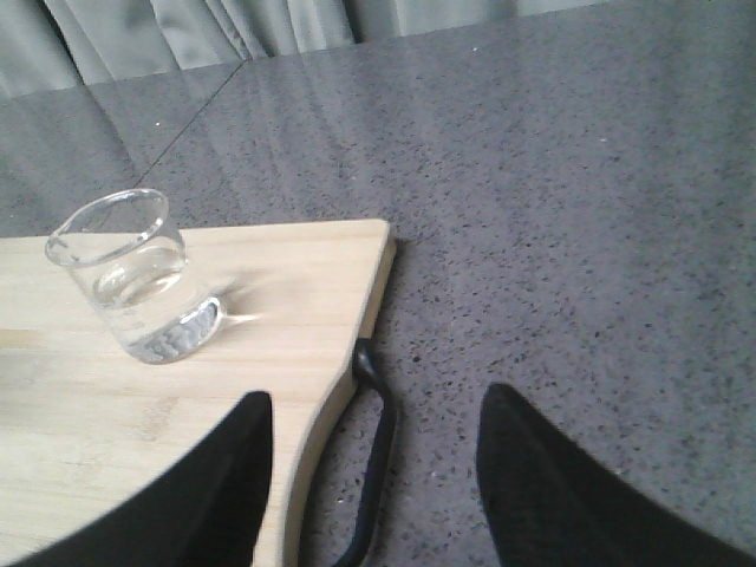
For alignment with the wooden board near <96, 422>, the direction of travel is left.
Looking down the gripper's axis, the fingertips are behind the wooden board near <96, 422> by 97mm.
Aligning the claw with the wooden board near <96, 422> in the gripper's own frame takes 111mm to the left and 65mm down.
